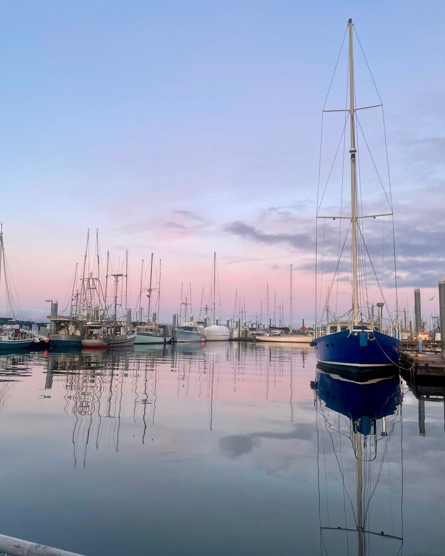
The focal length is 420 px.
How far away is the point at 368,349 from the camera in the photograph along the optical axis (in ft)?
82.8

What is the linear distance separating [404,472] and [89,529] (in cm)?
601

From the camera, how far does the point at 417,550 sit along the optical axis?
5.33 metres

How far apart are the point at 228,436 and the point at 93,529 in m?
5.54

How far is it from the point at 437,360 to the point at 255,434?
53.8 feet

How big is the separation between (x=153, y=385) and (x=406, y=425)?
11.5 m

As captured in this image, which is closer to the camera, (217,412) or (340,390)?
(217,412)

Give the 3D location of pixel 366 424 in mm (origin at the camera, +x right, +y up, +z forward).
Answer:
(4237, -4298, 12438)

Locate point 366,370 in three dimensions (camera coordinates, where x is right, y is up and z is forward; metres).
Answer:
(8.81, -5.64, 25.78)

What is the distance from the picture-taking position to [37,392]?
17344mm

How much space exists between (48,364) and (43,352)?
1799cm

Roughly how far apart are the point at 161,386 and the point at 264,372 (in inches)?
441

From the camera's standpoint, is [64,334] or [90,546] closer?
[90,546]

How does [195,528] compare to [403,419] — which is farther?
[403,419]

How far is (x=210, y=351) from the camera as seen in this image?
61.2 metres

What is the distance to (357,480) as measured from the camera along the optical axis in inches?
305

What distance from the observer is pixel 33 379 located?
71.5ft

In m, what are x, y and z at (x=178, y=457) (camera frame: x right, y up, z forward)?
(-0.93, -3.78, 8.89)

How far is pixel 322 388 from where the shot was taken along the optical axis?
20750 mm

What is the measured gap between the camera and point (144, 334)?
7181cm

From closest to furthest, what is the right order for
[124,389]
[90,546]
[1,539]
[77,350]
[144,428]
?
[1,539] < [90,546] < [144,428] < [124,389] < [77,350]

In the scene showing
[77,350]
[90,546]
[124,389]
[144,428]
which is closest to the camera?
[90,546]

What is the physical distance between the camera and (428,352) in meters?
34.0
